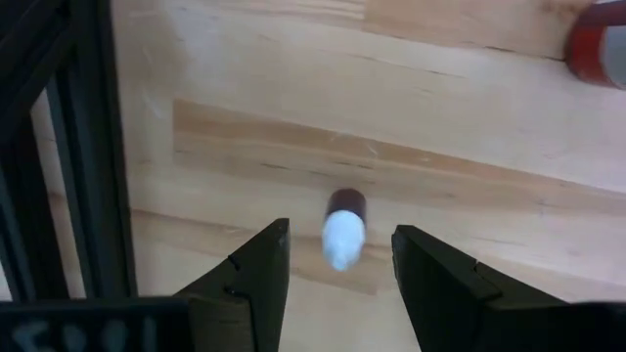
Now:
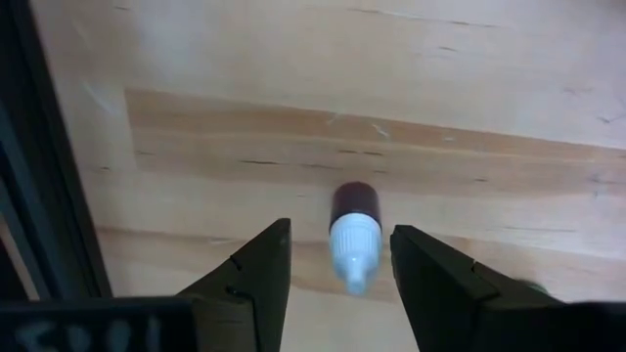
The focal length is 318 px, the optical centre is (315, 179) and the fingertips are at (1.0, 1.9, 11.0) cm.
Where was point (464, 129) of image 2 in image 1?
[438, 153]
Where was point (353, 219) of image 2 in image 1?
[344, 220]
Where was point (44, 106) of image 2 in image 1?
[110, 107]
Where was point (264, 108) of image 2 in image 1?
[281, 123]
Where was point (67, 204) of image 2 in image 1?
[115, 189]
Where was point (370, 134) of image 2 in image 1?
[363, 151]
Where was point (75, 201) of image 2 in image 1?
[121, 187]
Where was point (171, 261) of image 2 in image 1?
[191, 244]
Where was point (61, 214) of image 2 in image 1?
[109, 196]
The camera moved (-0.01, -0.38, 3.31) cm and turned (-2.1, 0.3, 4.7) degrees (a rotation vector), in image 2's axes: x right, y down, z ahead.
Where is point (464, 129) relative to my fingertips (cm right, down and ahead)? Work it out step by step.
Match in image 1: (438, 153)
Lens distortion: small
Corrected for the turn = (438, 153) rotated by (2.1, -0.3, -4.7) degrees = (434, 131)
Shift in x = 434 − 464 = -30 px
Pixels from centre = 434 − 315 = 119 px
Depth = (focal length × move right − pixels from centre × move ahead) / shift = (318 × (-0.01) − 119 × 3.31) / (-30) = (-3.18 − 393.89) / (-30) = -397.07 / (-30) = 13.2 cm
Right of the camera = (x − centre x) × depth / focal length = (464 − 315) × 13.2 / 318 = 6.2 cm
Down from the camera = (y − centre y) × depth / focal length = (129 − 179) × 13.2 / 318 = -2.1 cm
Offset = (right, down, depth) − fingertips = (6.2, -2.1, 13.2) − (1.0, 1.9, 11.0) = (5.2, -4.0, 2.2) cm
Is that point where the fingertips would close? no
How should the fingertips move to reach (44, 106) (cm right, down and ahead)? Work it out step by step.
Match in image 1: (110, 107)
Lens distortion: small
Corrected for the turn = (110, 107) rotated by (2.1, -0.3, -4.7) degrees = (100, 112)
Shift in x = 100 − 44 = 56 px
Pixels from centre = 100 − 315 = -215 px
Depth = (focal length × move right − pixels from centre × move ahead) / shift = (318 × (-0.01) − (-215) × 3.31) / 56 = (-3.18 − (-711.65)) / 56 = 708.47 / 56 = 12.7 cm
Right of the camera ≈ -11.0 cm
Down from the camera ≈ -3.0 cm
Offset = (right, down, depth) − fingertips = (-11.0, -3.0, 12.7) − (1.0, 1.9, 11.0) = (-12.0, -4.9, 1.7) cm
Is that point where the fingertips would close? no
